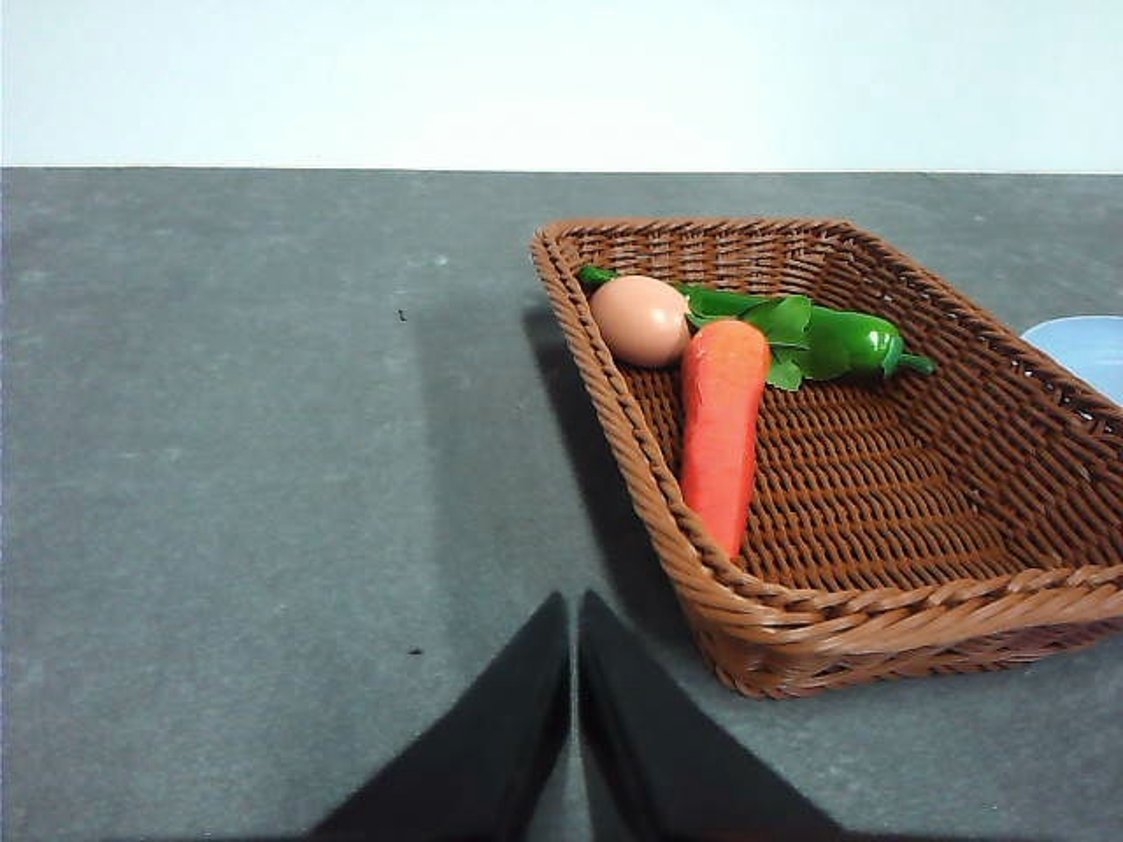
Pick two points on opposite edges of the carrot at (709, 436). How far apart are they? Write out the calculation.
Actual span ~ 2.9 cm
Edge pixels: (683, 433), (756, 443)
Apparent span = sqrt((756 - 683)**2 + (443 - 433)**2) = 74 px
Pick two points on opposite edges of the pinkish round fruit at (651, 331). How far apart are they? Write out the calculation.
Actual span ~ 5.1 cm
Edge pixels: (623, 275), (667, 363)
Apparent span = sqrt((667 - 623)**2 + (363 - 275)**2) = 98 px
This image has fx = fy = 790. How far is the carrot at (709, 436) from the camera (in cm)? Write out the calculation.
Distance from the camera = focal length * actual span / apparent span = 790 * 2.9 / 74 = 31.0 cm
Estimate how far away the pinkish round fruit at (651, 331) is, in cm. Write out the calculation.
Distance from the camera = focal length * actual span / apparent span = 790 * 5.1 / 98 = 41.1 cm
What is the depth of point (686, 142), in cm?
73.7
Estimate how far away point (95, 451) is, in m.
0.341
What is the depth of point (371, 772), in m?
0.227
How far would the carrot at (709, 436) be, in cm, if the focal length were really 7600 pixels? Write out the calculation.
Distance from the camera = focal length * actual span / apparent span = 7600 * 2.9 / 74 = 297.8 cm
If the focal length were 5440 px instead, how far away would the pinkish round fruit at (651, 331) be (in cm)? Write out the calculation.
Distance from the camera = focal length * actual span / apparent span = 5440 * 5.1 / 98 = 283.1 cm
